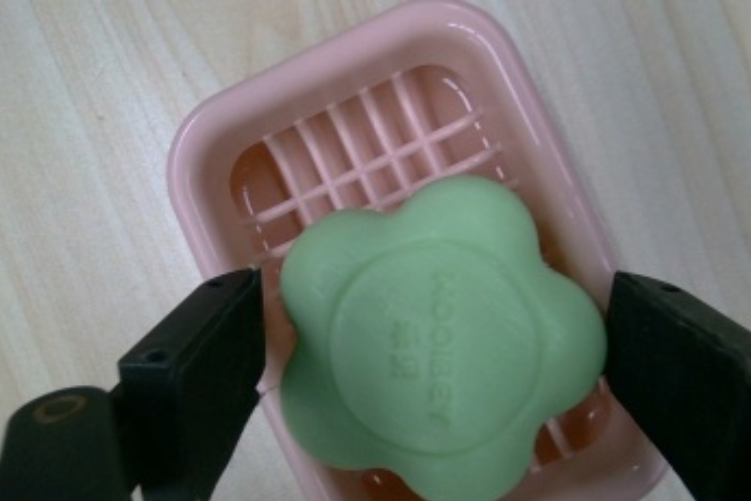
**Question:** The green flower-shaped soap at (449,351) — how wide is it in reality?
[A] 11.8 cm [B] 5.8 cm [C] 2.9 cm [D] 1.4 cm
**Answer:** B

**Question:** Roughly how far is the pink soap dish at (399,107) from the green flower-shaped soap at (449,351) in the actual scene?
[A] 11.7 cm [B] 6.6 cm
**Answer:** B

